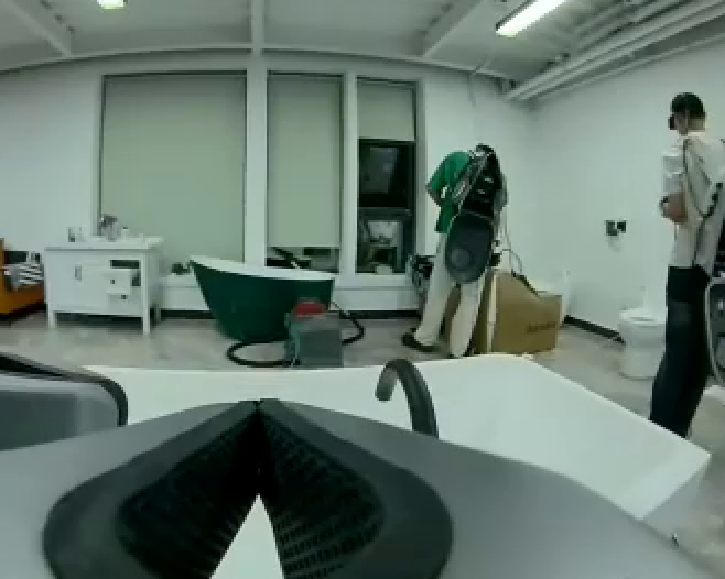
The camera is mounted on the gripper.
What distance is the spout at [408, 390] from the camera at?
=> The scene depth at the spout at [408, 390] is 1.2 feet.
Which object lies further away from the lens, the point at [382, 267] or the point at [100, 280]?
=> Between the point at [382, 267] and the point at [100, 280], the more distant from the lens is the point at [382, 267].
Can you see whether the point at [329, 379] or the point at [538, 23] is farther from the camera?
=> Between the point at [329, 379] and the point at [538, 23], the more distant from the lens is the point at [538, 23].
